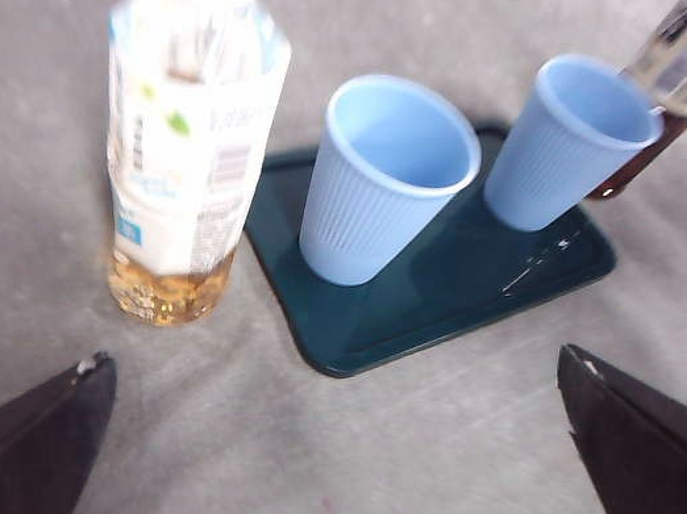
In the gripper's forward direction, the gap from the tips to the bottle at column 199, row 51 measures 11.0 centimetres.
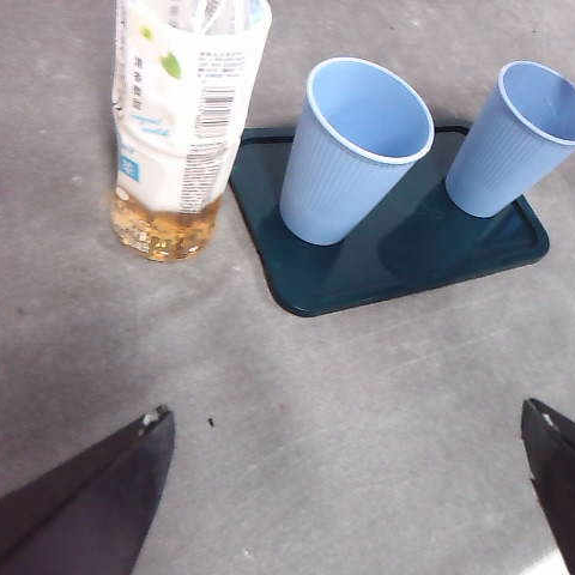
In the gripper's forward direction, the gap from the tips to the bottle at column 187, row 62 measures 13.7 centimetres.
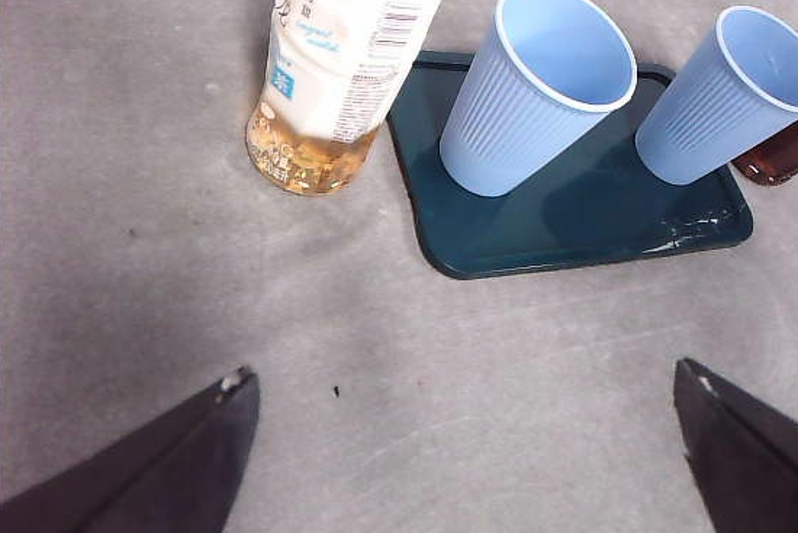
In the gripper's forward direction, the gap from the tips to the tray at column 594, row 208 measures 30.8 centimetres.
